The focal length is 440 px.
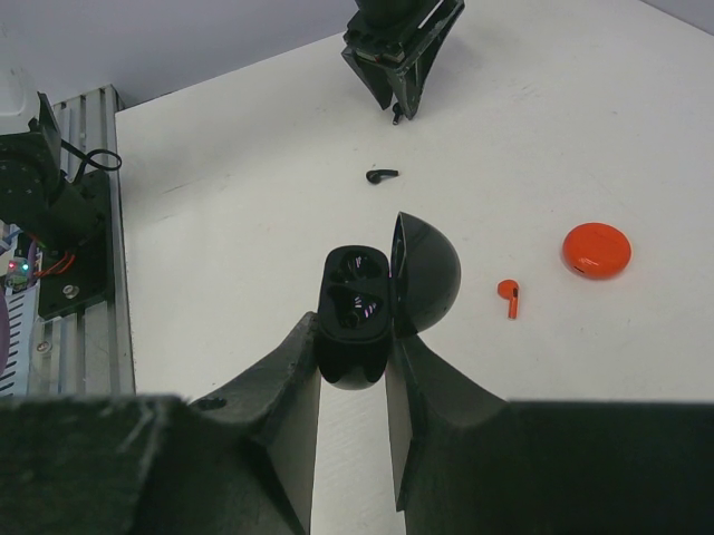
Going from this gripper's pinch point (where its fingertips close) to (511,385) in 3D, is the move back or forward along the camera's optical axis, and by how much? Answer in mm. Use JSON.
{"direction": "forward", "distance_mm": 157}

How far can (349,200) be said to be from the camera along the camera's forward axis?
1.423ft

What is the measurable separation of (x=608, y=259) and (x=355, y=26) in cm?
32.3

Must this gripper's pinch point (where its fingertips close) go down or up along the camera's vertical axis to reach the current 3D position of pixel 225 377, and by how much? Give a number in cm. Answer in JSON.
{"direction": "down", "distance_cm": 6.7}

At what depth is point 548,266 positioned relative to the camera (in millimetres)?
356

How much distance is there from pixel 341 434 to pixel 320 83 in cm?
44.5

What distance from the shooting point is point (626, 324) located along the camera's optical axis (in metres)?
0.32

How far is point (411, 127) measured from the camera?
1.587 feet

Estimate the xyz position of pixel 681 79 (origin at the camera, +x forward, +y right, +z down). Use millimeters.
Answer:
(464, 348, -206)

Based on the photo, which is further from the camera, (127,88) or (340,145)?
(127,88)

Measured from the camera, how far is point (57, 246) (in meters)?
0.43

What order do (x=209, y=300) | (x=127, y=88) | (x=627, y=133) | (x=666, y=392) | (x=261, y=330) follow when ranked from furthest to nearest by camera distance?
(x=127, y=88)
(x=627, y=133)
(x=209, y=300)
(x=261, y=330)
(x=666, y=392)

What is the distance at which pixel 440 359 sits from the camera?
10.2cm

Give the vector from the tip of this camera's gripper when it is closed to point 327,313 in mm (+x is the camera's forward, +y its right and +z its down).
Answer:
(-26, -7, -5)

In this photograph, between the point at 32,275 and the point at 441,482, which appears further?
the point at 32,275

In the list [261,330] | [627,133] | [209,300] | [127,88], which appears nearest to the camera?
[261,330]

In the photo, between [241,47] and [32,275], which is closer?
[32,275]

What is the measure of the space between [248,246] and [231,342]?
0.10 m

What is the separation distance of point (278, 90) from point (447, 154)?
0.845ft

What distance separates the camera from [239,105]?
56.3cm

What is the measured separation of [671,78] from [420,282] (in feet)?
1.71

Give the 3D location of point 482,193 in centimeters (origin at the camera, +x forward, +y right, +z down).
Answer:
(41.3, 11.8, -7.4)

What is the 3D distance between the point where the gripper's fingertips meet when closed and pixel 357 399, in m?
0.18

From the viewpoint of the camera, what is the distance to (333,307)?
125mm

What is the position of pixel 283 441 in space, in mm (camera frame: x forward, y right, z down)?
(68, -12, 27)

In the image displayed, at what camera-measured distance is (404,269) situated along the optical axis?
11.8 cm

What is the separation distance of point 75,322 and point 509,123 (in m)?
0.48
